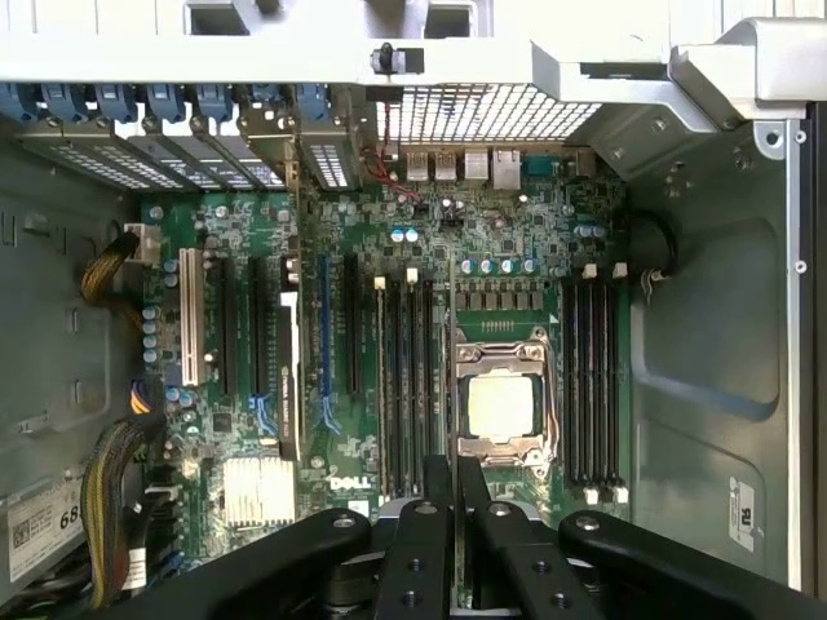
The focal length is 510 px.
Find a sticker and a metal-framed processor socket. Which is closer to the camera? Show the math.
Sticker: pixel (39, 527), depth ≈ 24.3 cm
Metal-framed processor socket: pixel (503, 404), depth ≈ 33.3 cm
Compare the depths: 24.3 < 33.3
Closer to the camera: sticker
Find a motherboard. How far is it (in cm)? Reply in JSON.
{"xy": [260, 247], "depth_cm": 33.2}
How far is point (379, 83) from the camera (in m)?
0.185
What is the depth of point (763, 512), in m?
0.217
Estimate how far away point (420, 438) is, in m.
0.335
